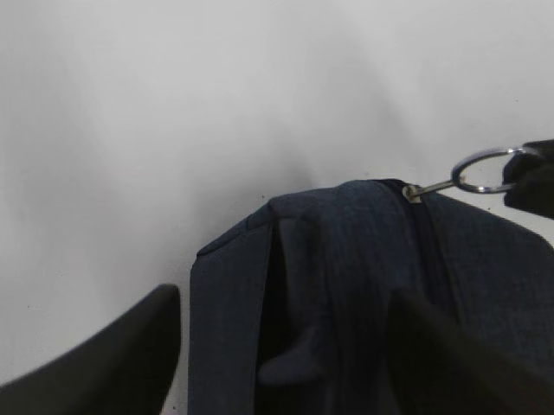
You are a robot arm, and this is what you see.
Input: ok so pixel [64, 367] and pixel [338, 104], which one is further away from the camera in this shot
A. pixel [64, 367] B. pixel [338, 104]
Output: B
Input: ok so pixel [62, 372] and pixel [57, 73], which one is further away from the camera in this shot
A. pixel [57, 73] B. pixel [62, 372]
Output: A
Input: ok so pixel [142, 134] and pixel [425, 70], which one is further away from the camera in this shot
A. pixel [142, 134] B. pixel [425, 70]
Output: B
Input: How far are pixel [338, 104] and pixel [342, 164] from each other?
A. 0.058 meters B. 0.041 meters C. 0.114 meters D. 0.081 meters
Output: A
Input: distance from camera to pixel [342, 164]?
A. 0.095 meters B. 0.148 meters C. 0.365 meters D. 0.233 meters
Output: C
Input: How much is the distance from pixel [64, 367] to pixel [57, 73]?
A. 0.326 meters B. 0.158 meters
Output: A
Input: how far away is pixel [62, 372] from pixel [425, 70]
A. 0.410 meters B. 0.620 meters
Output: A
